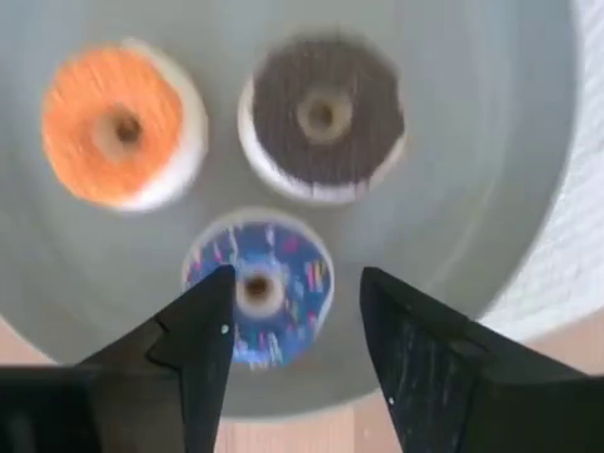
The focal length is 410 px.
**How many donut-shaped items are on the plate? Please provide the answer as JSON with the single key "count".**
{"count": 3}

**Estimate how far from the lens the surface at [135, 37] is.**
around 12.7 centimetres

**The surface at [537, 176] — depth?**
around 13.2 centimetres

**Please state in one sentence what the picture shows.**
The picture shows a dark gripper positioned over a grey plate that holds donut-shaped items with orange, dark brown and blue tops.

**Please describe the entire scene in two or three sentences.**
Small donut-shaped items with differently coloured tops rest on a round grey plate, viewed from above. The dark fingers of a gripper extend into the view from the bottom, on either side of the item with the blue, speckled top. A white textured surface is visible beyond the plate at the right, and a pale pinkish-brown surface appears near the bottom.

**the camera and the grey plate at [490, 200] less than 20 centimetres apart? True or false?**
true

